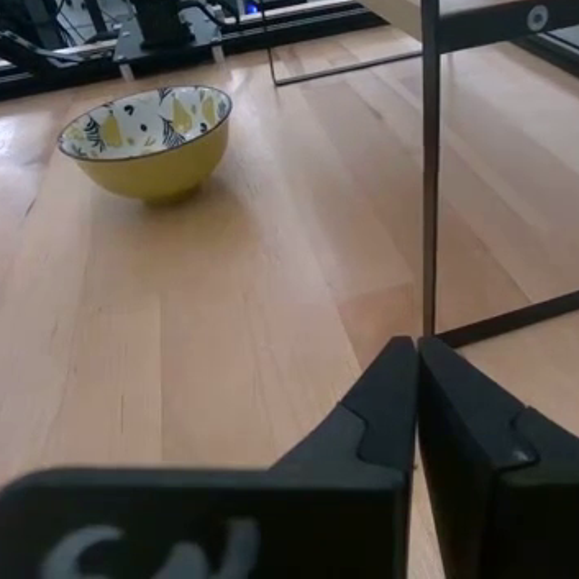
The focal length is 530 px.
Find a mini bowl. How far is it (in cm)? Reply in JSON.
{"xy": [141, 166], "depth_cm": 32.7}
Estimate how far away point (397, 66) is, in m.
0.557
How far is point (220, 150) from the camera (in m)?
0.367
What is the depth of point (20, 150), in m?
0.494
